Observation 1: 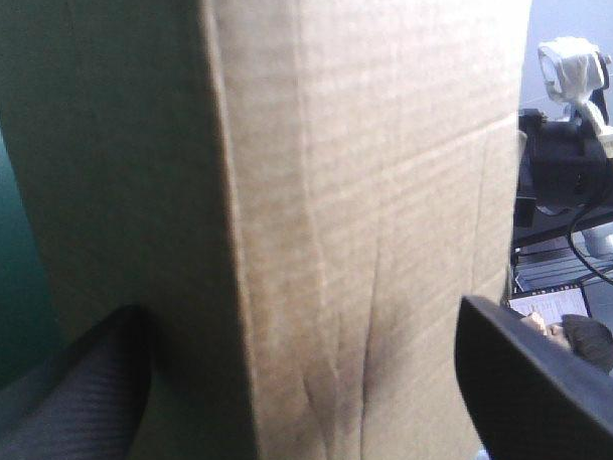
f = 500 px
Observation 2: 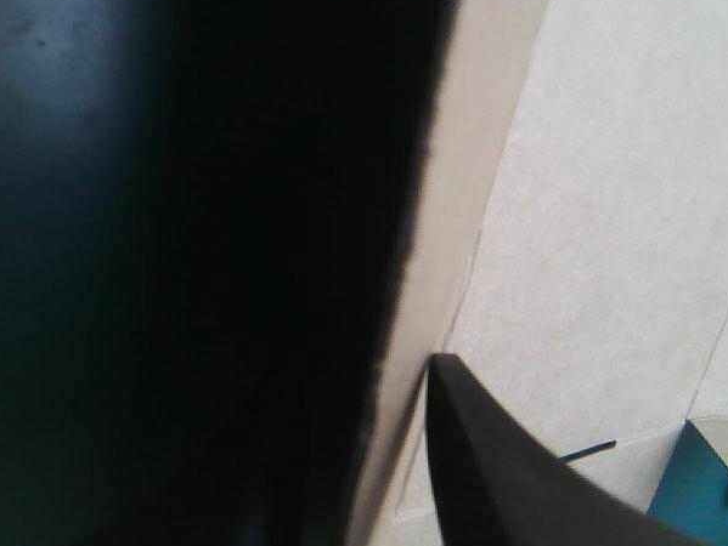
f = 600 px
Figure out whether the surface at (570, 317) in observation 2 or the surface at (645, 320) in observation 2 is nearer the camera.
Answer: surface at (570, 317) in observation 2
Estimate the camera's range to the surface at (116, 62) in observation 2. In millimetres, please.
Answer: 100
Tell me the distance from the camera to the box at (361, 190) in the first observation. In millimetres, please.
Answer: 113
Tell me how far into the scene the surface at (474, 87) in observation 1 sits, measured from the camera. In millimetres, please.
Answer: 141
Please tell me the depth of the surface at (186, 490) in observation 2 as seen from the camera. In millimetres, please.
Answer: 75
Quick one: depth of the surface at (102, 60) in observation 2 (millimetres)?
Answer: 99
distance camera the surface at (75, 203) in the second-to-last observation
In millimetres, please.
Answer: 128
